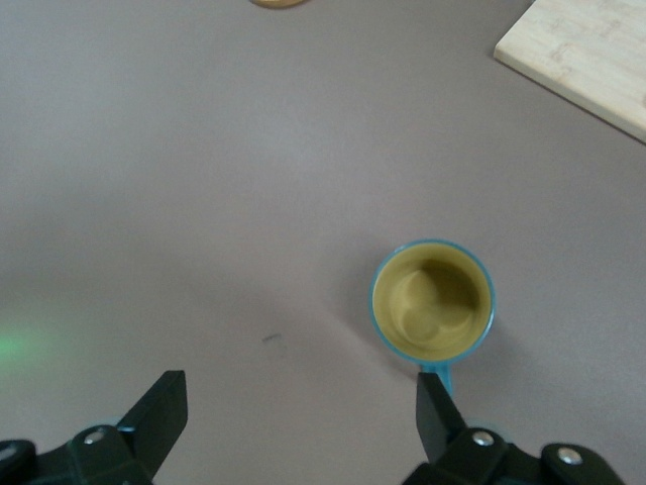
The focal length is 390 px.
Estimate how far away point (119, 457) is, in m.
0.094
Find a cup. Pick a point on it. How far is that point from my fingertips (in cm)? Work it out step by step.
Where the fingertips would meet: pixel (301, 395), depth: about 16.4 cm
Cup: pixel (431, 288), depth: about 34.7 cm
Forward = object depth - fingertip depth = 34.7 - 16.4 = 18.3 cm
Right of the fingertips: about 10.4 cm
Down from the fingertips: about -2.5 cm
Total distance = sqrt(forward^2 + right^2 + down^2) = sqrt(18.3^2 + 10.4^2 + (-2.5)^2) = 21.2 cm
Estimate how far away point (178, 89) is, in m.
0.483
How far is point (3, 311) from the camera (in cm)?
48.4
